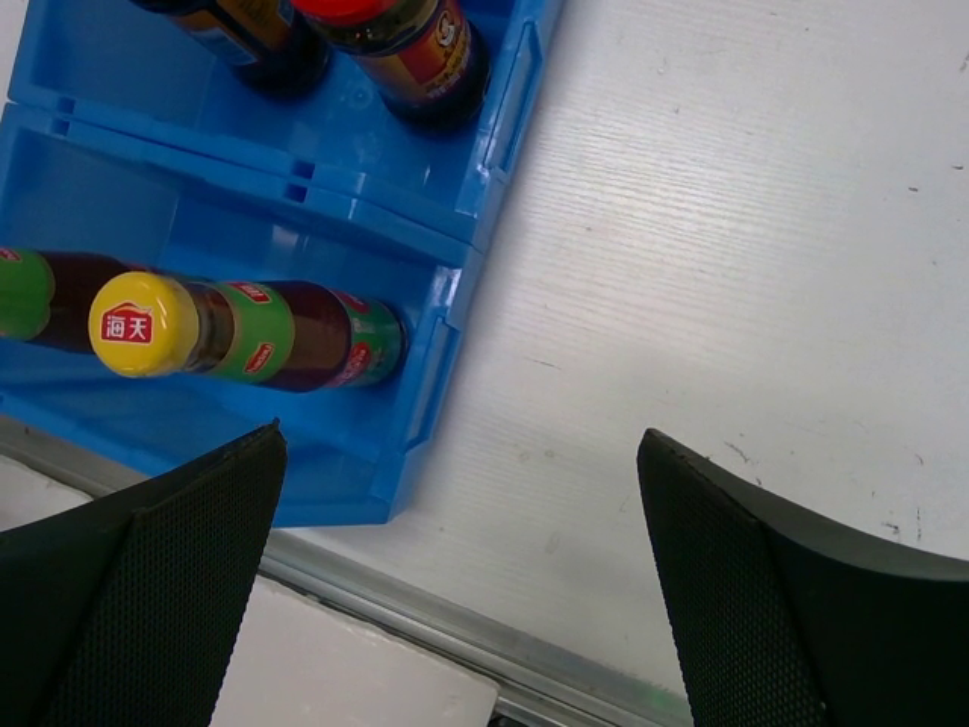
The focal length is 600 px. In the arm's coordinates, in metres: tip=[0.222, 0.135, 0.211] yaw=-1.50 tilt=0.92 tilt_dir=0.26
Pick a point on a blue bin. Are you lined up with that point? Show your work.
Blue bin: at (106, 64)
Spot straight below the gripper: (558, 405)
Gap right in the image ≈ -0.239 m
Gap up in the image ≈ 0.186 m
Image right, in the arm's axes = (cos(yaw), sin(yaw)) = (cos(-1.50), sin(-1.50)) = (0.071, -0.997)
Image up, in the arm's axes = (-sin(yaw), cos(yaw)) = (0.997, 0.071)
Move = gap right * image right + gap up * image up = -0.239 * (0.071, -0.997) + 0.186 * (0.997, 0.071) = (0.168, 0.251) m
New position = tip + move = (0.222, 0.135) + (0.168, 0.251) = (0.390, 0.386) m
Length of the move = sqrt(0.168^2 + 0.251^2) = 0.302 m
Lined up (within 0.02 m)? 0.302 >= 0.02, so no
